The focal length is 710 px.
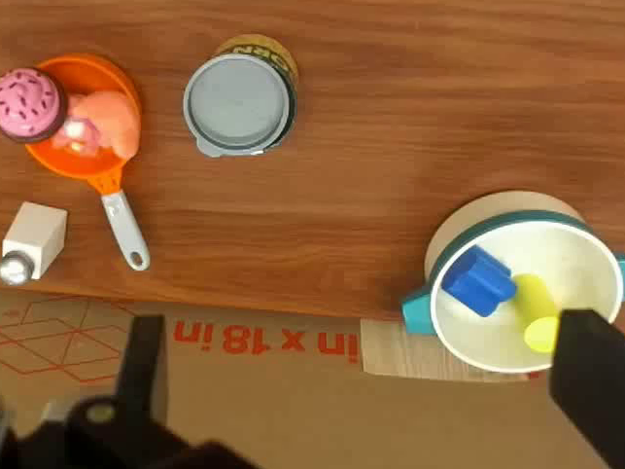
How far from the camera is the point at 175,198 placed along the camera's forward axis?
54.1 centimetres

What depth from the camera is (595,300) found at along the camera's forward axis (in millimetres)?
540

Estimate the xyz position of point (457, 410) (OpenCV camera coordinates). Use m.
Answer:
(0.112, 0.138, 0.569)

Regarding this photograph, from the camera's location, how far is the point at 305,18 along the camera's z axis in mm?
477

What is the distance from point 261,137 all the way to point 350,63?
0.084 meters

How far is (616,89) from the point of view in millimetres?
499

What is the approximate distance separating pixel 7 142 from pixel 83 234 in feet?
0.297

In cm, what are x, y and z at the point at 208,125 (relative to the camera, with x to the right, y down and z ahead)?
(-6.7, -7.0, 45.3)

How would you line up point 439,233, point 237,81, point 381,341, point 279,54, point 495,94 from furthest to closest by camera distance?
point 381,341 > point 439,233 > point 495,94 > point 279,54 > point 237,81

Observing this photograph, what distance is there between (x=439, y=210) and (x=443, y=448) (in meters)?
0.177

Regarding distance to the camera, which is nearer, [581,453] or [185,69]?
[185,69]

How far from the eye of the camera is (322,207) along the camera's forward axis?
543 millimetres

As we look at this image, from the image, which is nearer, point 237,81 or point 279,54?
point 237,81

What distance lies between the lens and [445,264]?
492 mm

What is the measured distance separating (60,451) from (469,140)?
44.5 cm

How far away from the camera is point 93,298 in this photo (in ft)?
1.926

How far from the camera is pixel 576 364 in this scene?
15.4 cm

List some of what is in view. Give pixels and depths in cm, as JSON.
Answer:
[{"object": "pink ball", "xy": [23, 104], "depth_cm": 43.1}, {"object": "yellow cylinder", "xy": [536, 308], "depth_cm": 54.4}, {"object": "red plush", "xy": [117, 117], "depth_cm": 46.3}, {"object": "white bottle", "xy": [42, 232], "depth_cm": 51.3}, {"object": "orange pan", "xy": [89, 72], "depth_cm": 47.4}, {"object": "blue block", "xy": [476, 280], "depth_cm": 52.0}]
